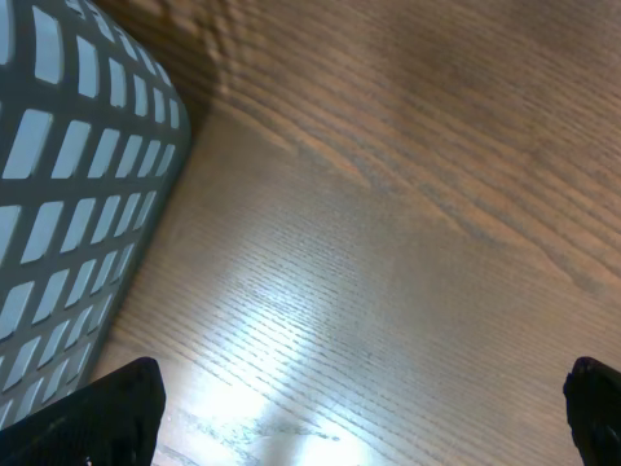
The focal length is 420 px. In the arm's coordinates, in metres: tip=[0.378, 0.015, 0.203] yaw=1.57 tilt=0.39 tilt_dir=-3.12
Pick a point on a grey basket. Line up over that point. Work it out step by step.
Grey basket: at (67, 127)
Going straight down, the gripper lands at: (362, 260)
Offset right in the picture: about -0.109 m
Offset up in the picture: about 0.067 m
Picture right, in the arm's axes = (cos(yaw), sin(yaw)) = (cos(1.57), sin(1.57)) = (0.001, 1.000)
Picture up, in the arm's axes = (-sin(yaw), cos(yaw)) = (-1.000, 0.001)
Move = offset right * picture right + offset up * picture up = -0.109 * (0.001, 1.000) + 0.067 * (-1.000, 0.001) = (-0.067, -0.109) m
Goal = tip + move = (0.378, 0.015) + (-0.067, -0.109) = (0.311, -0.094) m
Distance to move = sqrt((-0.067)^2 + (-0.109)^2) = 0.128 m
Already lined up (within 0.02 m)? 0.128 >= 0.02, so no
